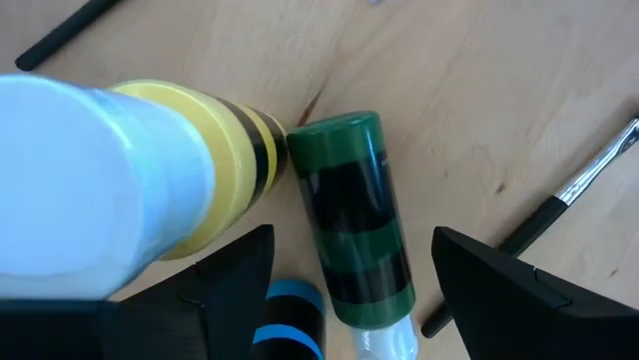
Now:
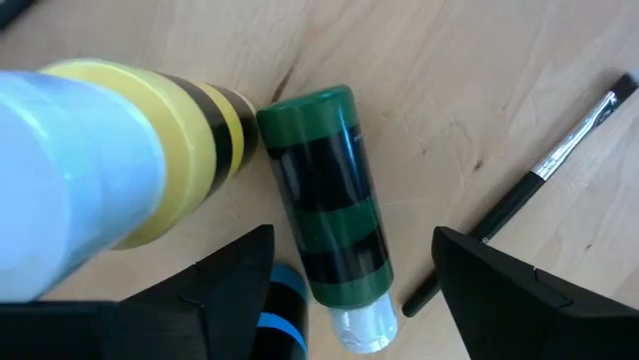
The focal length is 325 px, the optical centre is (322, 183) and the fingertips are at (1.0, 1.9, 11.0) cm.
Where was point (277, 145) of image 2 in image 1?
[306, 167]
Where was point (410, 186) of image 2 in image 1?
[433, 207]
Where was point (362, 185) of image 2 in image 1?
[387, 208]
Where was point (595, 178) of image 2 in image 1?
[619, 204]
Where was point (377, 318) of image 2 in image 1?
[398, 339]
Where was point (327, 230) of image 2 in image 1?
[352, 251]
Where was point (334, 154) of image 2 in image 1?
[362, 178]
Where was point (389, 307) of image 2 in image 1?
[410, 329]
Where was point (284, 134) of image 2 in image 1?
[313, 157]
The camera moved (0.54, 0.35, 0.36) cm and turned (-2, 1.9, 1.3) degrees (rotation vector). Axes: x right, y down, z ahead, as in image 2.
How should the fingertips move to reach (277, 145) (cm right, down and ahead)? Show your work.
Same point in image 1: (306, 167)
Lens distortion: small
With the camera's turn undone = (306, 167) rotated by (2, -1.9, -1.3) degrees = (295, 156)
Parallax in x = 295 − 277 = 18 px
Pixels from centre = 295 − 322 = -27 px
Depth = (focal length × move right − pixels from centre × move ahead) ÷ parallax = (325 × 0.54 − (-27) × 0.36) ÷ 18 = (175.5 − (-9.72)) ÷ 18 = 185.22 ÷ 18 = 10.3 cm
Right of the camera = (x − centre x) × depth ÷ focal length = (277 − 322) × 10.3 ÷ 325 = -1.4 cm
Down from the camera = (y − centre y) × depth ÷ focal length = (145 − 183) × 10.3 ÷ 325 = -1.2 cm
From the fingertips = (right, down, depth) − fingertips = (-1.4, -1.2, 10.3) − (1.0, 1.9, 11.0) = (-2.4, -3.1, -0.7) cm
Is that point where the fingertips would close? no
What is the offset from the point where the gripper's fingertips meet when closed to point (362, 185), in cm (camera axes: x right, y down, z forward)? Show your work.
Same point in image 1: (387, 208)
Lens distortion: small
With the camera's turn undone = (387, 208) rotated by (2, -1.9, -1.3) degrees = (376, 195)
Parallax in x = 376 − 362 = 14 px
Pixels from centre = 376 − 322 = 54 px
Depth = (focal length × move right − pixels from centre × move ahead) ÷ parallax = (325 × 0.54 − 54 × 0.36) ÷ 14 = (175.5 − 19.44) ÷ 14 = 156.06 ÷ 14 = 11.1 cm
Right of the camera = (x − centre x) × depth ÷ focal length = (362 − 322) × 11.1 ÷ 325 = 1.4 cm
Down from the camera = (y − centre y) × depth ÷ focal length = (185 − 183) × 11.1 ÷ 325 = 0.1 cm
From the fingertips = (right, down, depth) − fingertips = (1.4, 0.1, 11.1) − (1.0, 1.9, 11.0) = (0.4, -1.8, 0.1) cm
Is that point where the fingertips would close? maybe
